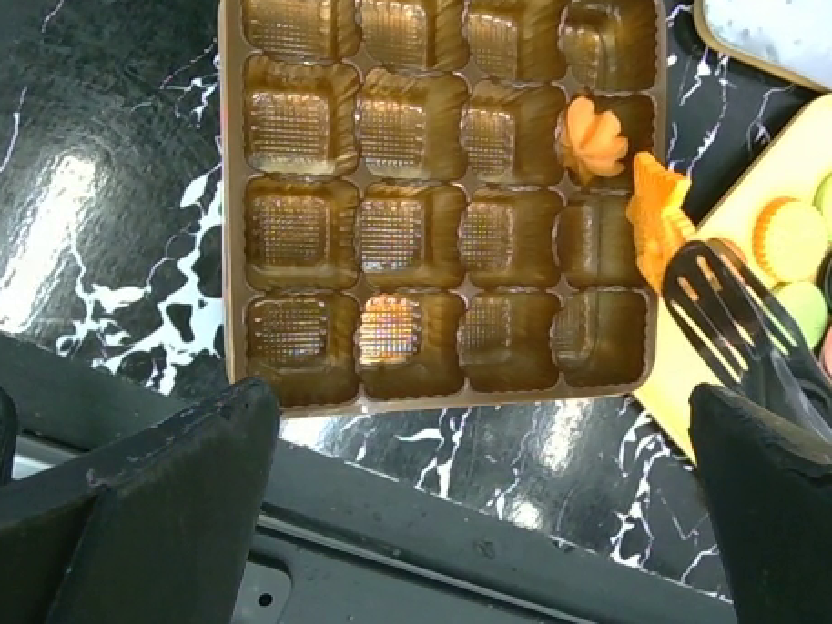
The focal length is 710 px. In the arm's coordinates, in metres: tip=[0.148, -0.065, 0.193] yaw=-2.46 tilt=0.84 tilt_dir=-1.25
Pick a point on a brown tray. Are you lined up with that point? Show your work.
Brown tray: at (417, 259)
Spot straight below the gripper: (360, 327)
Error right in the picture ≈ 0.024 m
Error up in the picture ≈ 0.027 m
Picture right, in the arm's axes = (cos(yaw), sin(yaw)) = (cos(-2.46), sin(-2.46)) = (-0.777, -0.630)
Picture up, in the arm's axes = (-sin(yaw), cos(yaw)) = (0.630, -0.777)
Move = error right × picture right + error up × picture up = 0.024 × (-0.777, -0.630) + 0.027 × (0.630, -0.777) = (-0.002, -0.036) m
Target = tip + move = (0.148, -0.065) + (-0.002, -0.036) = (0.146, -0.101) m
Distance to move = √((-0.002)² + (-0.036)²) = 0.036 m
Lined up (within 0.02 m)? 0.036 ≥ 0.02, so no
